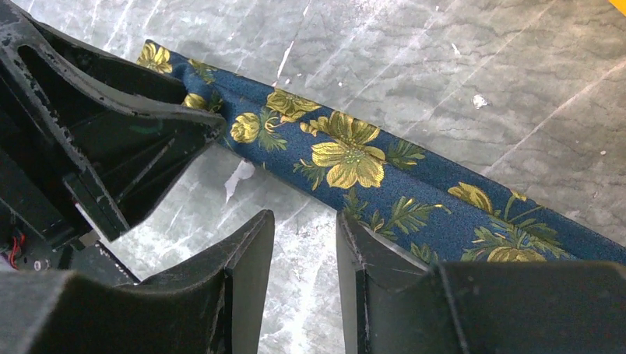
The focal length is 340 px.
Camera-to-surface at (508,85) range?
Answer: I'd estimate 6.3 inches.
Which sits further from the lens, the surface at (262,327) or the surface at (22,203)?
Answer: The surface at (262,327) is further.
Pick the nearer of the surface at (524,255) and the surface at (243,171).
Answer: The surface at (524,255) is nearer the lens.
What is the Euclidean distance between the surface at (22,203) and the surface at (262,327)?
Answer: That's roughly 6.0 inches.
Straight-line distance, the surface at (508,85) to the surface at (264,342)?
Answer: approx 8.2 inches
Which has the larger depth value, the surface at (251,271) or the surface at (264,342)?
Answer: Farther: the surface at (264,342)
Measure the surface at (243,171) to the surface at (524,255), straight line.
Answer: They're about 6.6 inches apart.
